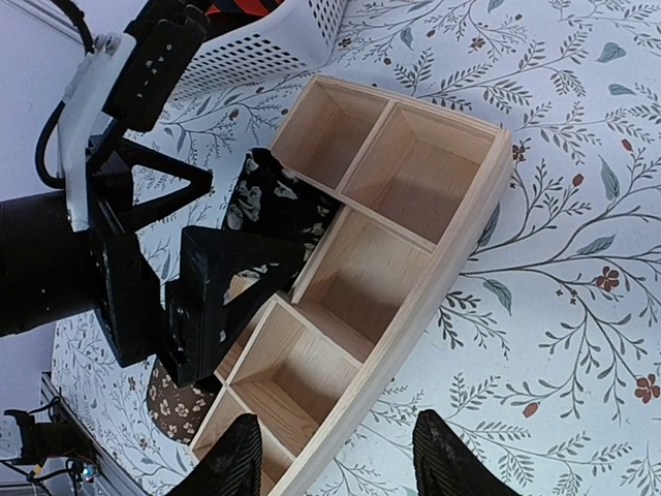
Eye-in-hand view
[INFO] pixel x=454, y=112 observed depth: 19.1 cm
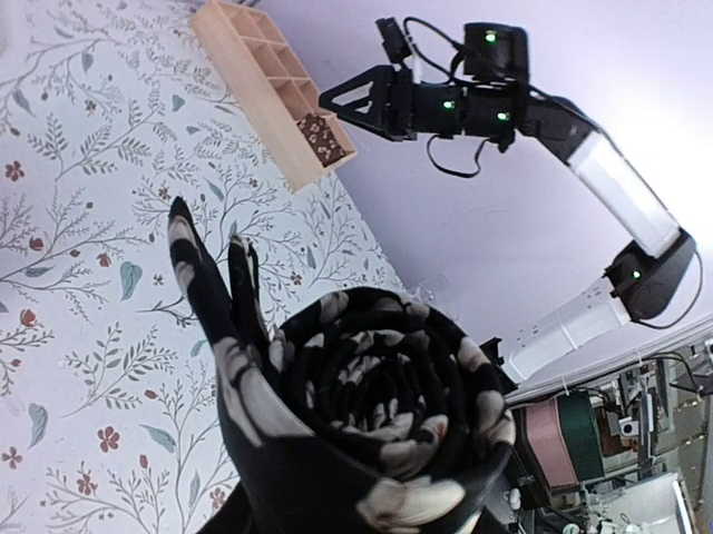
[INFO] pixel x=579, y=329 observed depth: 43.7 cm
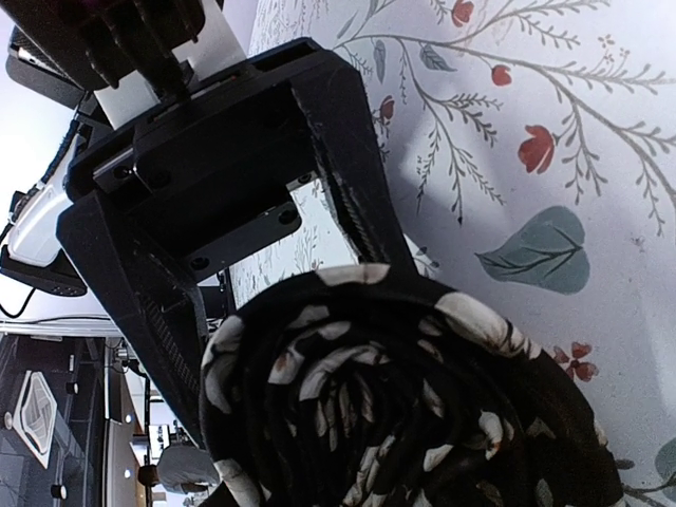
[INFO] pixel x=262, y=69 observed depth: 10.5 cm
